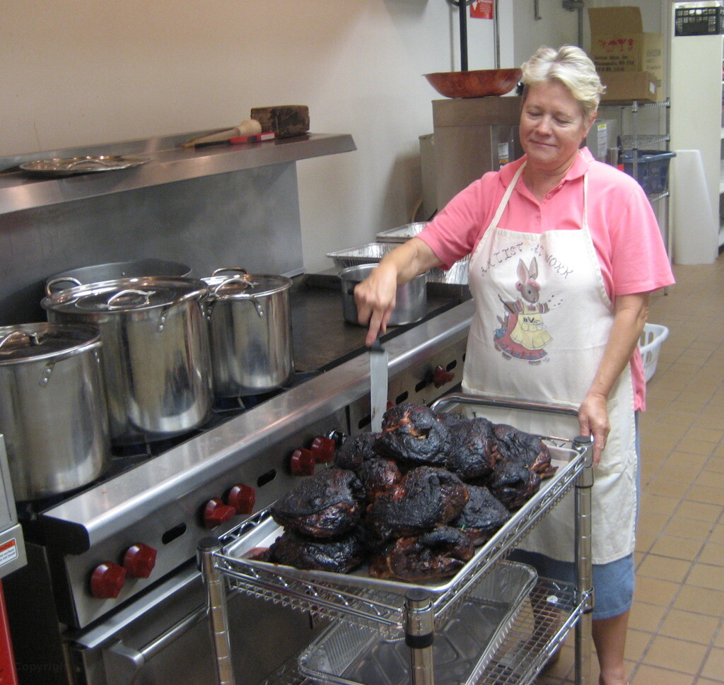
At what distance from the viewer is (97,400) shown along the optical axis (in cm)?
145

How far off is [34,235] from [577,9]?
5.65 meters

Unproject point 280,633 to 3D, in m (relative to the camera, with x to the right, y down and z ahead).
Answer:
(-0.18, 0.64, 1.85)

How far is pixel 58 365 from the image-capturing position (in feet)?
4.43

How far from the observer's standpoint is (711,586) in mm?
2588

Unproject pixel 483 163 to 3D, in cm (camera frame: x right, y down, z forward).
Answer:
(47, -70, 327)

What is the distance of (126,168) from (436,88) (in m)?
1.85

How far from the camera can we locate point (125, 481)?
1444mm

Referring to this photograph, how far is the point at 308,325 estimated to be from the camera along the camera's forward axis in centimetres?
239

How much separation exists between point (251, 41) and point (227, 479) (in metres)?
1.68

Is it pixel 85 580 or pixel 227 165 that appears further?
pixel 227 165

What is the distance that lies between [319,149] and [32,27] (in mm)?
760

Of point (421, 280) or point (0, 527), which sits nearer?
point (0, 527)

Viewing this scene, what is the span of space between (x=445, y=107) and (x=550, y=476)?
6.88 feet

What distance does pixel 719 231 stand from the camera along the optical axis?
6.89m

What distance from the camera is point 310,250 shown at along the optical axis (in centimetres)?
315

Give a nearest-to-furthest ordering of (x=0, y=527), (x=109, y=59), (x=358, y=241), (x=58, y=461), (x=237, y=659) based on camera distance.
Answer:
(x=0, y=527), (x=58, y=461), (x=237, y=659), (x=109, y=59), (x=358, y=241)

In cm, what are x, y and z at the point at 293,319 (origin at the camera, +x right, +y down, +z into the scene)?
(-20, -7, 245)

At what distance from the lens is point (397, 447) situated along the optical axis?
142 centimetres

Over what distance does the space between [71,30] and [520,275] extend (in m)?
1.29

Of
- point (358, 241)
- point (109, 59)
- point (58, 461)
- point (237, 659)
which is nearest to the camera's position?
point (58, 461)

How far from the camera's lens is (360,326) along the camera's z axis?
2336 mm

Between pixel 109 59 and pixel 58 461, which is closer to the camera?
pixel 58 461
